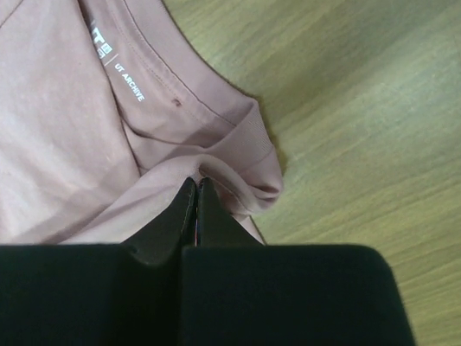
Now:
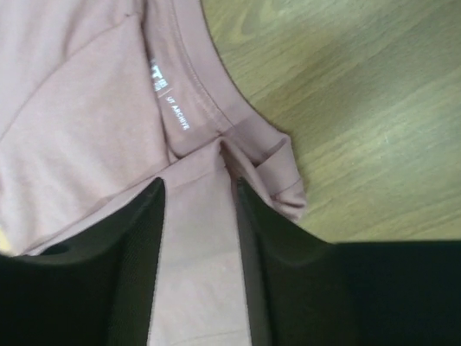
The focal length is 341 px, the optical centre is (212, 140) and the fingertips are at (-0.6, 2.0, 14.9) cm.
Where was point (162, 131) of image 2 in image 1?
[114, 104]
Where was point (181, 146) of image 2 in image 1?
[137, 120]
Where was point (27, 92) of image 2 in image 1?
out of view
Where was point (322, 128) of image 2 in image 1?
[287, 95]
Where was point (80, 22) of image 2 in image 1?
out of view
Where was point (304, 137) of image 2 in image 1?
[272, 104]
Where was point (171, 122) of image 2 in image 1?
[123, 93]
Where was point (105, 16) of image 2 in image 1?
out of view
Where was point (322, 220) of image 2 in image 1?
[294, 198]
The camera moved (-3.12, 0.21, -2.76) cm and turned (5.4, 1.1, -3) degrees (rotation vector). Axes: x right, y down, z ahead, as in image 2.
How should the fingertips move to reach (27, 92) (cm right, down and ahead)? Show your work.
Match in image 1: out of view, so can't triangulate
Depth by eye ≈ 25.8 cm
Right of the camera ≈ -14.2 cm
Down from the camera ≈ -3.6 cm
Offset = (right, down, depth) − fingertips = (-14.2, -3.6, 25.8) − (-0.6, 2.0, 14.9) = (-13.6, -5.6, 10.9) cm
Between the fingers? no
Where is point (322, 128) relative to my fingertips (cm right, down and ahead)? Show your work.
Match in image 1: (287, 95)
Lens distortion: small
Without the rotation = (287, 95) rotated by (-5.4, -1.1, 3) degrees = (281, 131)
Shift in x = 281 − 322 = -41 px
Pixels from centre = 281 − 212 = 69 px
Depth = (focal length × move right − pixels from centre × move ahead) / shift = (341 × (-3.12) − 69 × (-2.76)) / (-41) = (-1063.92 − (-190.44)) / (-41) = -873.48 / (-41) = 21.3 cm
Right of the camera = (x − centre x) × depth / focal length = (322 − 212) × 21.3 / 341 = 6.9 cm
Down from the camera = (y − centre y) × depth / focal length = (128 − 140) × 21.3 / 341 = -0.7 cm
Offset = (right, down, depth) − fingertips = (6.9, -0.7, 21.3) − (-0.6, 2.0, 14.9) = (7.5, -2.7, 6.4) cm
Between the fingers? no
